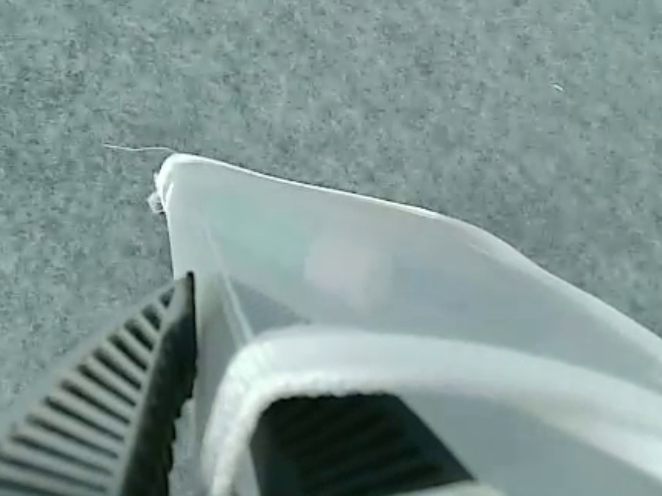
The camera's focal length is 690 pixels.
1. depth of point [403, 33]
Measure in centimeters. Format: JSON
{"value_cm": 34.9}
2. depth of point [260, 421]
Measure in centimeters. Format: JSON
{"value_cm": 10.0}
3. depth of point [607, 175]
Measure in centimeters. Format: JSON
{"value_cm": 36.3}
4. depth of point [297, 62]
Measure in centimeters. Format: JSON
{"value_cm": 33.1}
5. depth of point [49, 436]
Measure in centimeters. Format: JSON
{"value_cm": 8.9}
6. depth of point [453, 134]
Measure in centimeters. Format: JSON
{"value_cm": 34.5}
